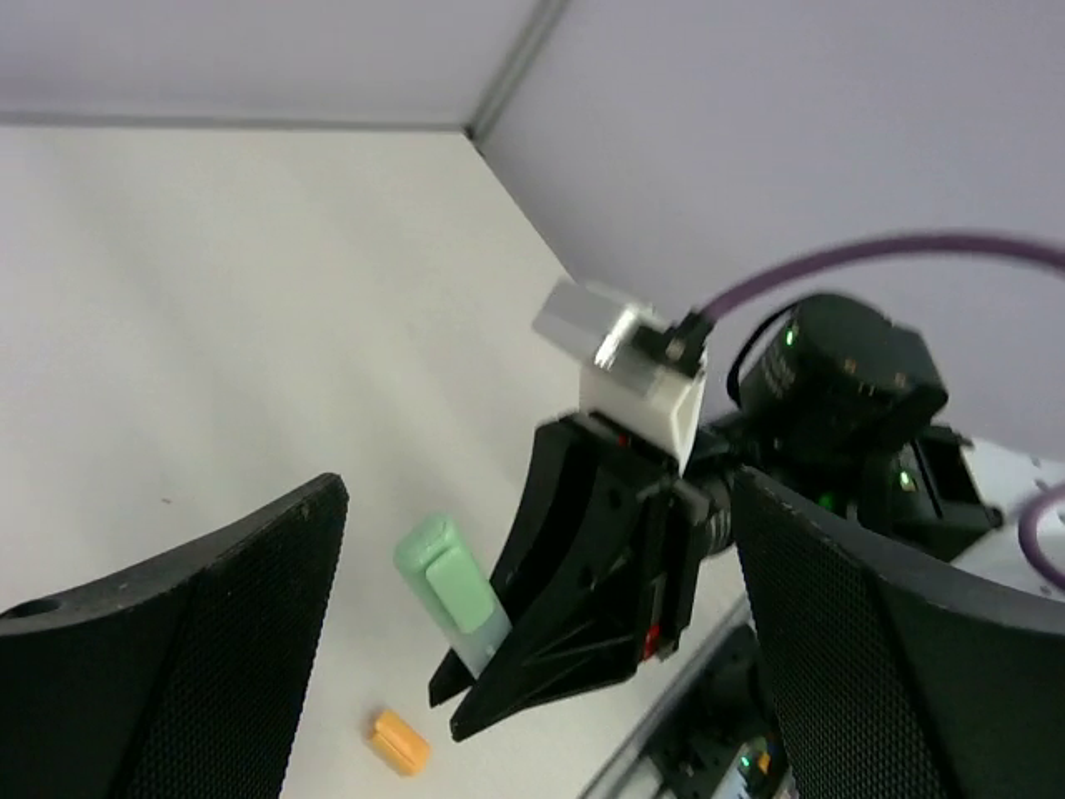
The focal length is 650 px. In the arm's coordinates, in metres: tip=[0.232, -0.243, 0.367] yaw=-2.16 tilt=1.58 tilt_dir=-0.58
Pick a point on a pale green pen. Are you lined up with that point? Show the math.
Pale green pen: at (435, 558)
Going straight down, the gripper lands at: (219, 767)
Error right in the image ≈ 0.009 m
Error up in the image ≈ 0.017 m
Image right, in the arm's axes = (cos(yaw), sin(yaw)) = (cos(-2.16), sin(-2.16)) = (-0.556, -0.831)
Image up, in the arm's axes = (-sin(yaw), cos(yaw)) = (0.831, -0.556)
Move = error right × image right + error up × image up = 0.009 × (-0.556, -0.831) + 0.017 × (0.831, -0.556) = (0.009, -0.017) m
Goal = tip + move = (0.232, -0.243) + (0.009, -0.017) = (0.241, -0.260) m
Distance to move = √(0.009² + (-0.017)²) = 0.019 m
Lined up (within 0.02 m)? 0.019 < 0.02, so yes
